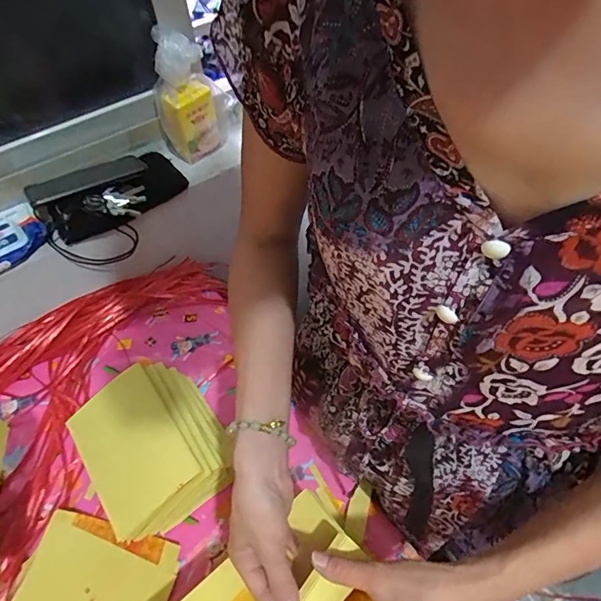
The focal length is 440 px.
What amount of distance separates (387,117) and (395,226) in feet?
0.18

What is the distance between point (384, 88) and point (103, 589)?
582 mm

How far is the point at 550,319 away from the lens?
211mm

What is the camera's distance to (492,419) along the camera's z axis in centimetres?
28.8

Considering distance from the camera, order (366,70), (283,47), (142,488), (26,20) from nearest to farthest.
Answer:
1. (366,70)
2. (283,47)
3. (142,488)
4. (26,20)

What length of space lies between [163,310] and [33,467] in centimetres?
27.5

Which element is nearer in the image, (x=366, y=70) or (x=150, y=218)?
(x=366, y=70)

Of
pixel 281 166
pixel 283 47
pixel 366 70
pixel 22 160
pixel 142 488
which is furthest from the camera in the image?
pixel 22 160

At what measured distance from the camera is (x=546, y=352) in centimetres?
22.4

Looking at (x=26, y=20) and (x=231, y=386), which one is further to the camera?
(x=26, y=20)

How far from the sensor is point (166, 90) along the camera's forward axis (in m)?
0.64

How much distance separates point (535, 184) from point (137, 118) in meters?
0.63

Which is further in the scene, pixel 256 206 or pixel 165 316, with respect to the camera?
pixel 165 316

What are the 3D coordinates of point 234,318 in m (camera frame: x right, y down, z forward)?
(-0.064, 0.017, 0.428)

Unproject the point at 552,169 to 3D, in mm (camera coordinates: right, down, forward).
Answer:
(102, -53, 180)

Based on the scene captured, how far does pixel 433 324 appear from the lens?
0.26m

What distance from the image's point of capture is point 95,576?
1.674 ft

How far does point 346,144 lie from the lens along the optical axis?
0.772ft

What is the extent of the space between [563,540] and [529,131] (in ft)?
0.97

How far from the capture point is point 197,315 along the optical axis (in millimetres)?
715

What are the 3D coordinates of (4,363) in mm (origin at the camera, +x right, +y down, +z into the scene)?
(-437, 94, 656)

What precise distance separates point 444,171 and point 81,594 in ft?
1.91

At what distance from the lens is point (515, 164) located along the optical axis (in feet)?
0.62
